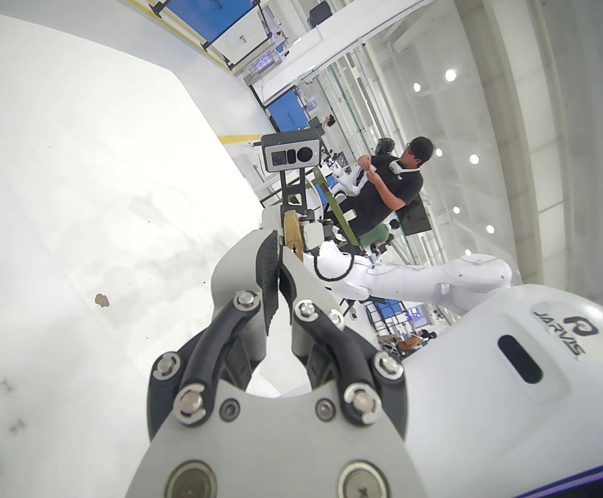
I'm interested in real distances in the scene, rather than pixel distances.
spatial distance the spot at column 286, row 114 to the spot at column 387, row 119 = 92.4 in
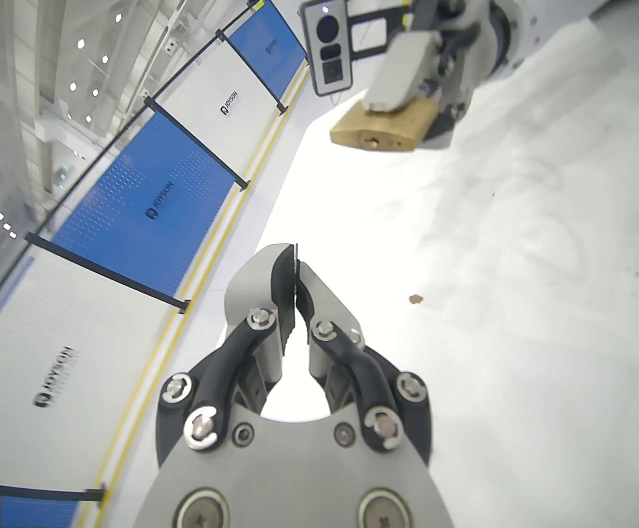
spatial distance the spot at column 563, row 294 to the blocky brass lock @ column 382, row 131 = 8.2 in
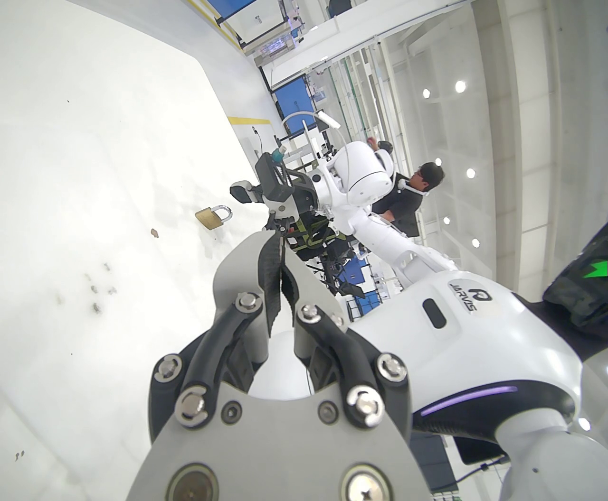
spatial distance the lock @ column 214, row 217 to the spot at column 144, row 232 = 5.7 in
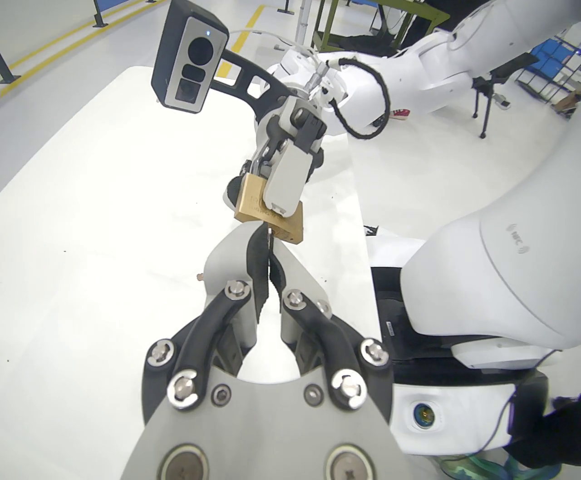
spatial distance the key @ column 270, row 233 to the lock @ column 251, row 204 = 0.8 in
